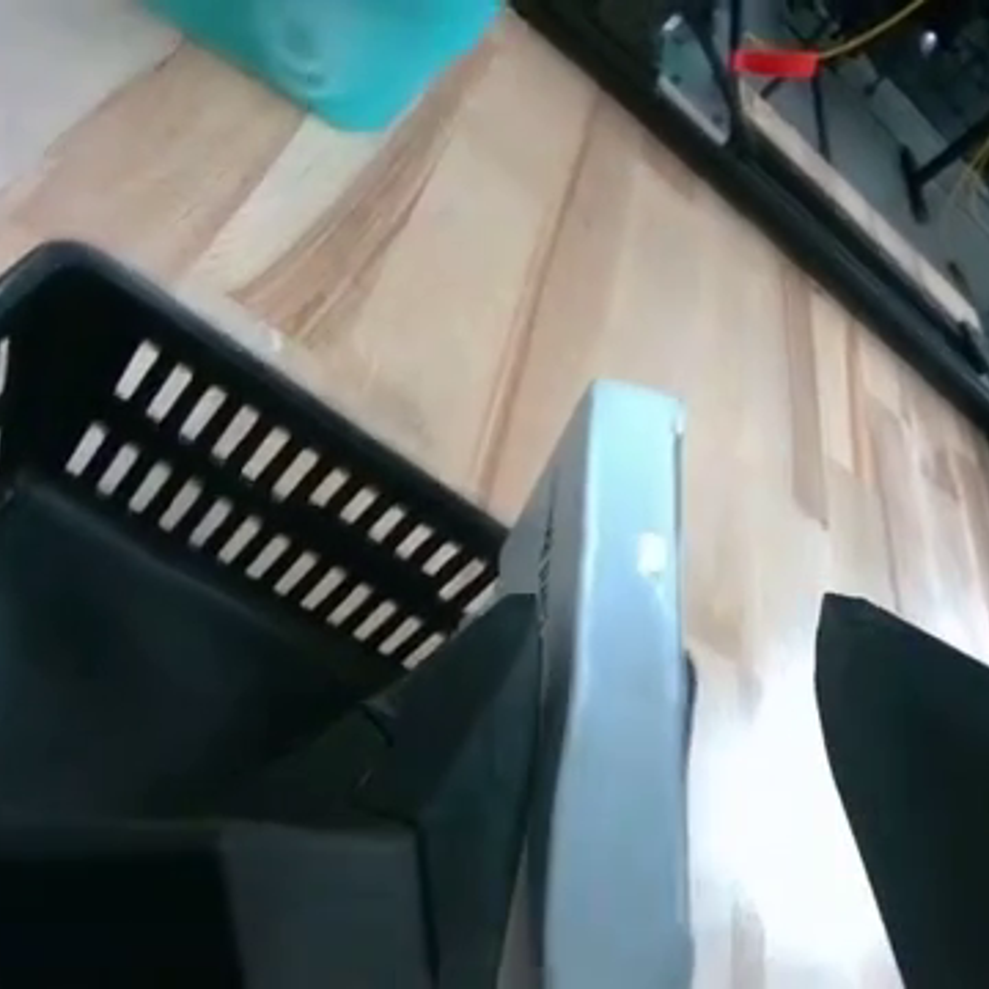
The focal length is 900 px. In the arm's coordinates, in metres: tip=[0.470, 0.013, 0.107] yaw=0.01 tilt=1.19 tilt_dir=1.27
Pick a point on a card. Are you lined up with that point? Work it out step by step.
Card: pixel (630, 633)
Where the gripper would land if lowered straight down: (307, 881)
Error right in the picture ≈ -0.011 m, after correcting for the viewing angle (in raw pixels, the point is right of the landing spot)
Error up in the picture ≈ -0.004 m
Picture right, in the arm's axes = (cos(yaw), sin(yaw)) = (cos(0.01), sin(0.01)) = (1.000, 0.010)
Picture up, in the arm's axes = (-sin(yaw), cos(yaw)) = (-0.010, 1.000)
Move = error right * picture right + error up * picture up = -0.011 * (1.000, 0.010) + (-0.004) * (-0.010, 1.000) = (-0.011, -0.004) m
Target = tip + move = (0.470, 0.013) + (-0.011, -0.004) = (0.459, 0.009) m
Distance to move = sqrt((-0.011)^2 + (-0.004)^2) = 0.012 m
Lined up (within 0.02 m)? 0.012 < 0.02, so yes
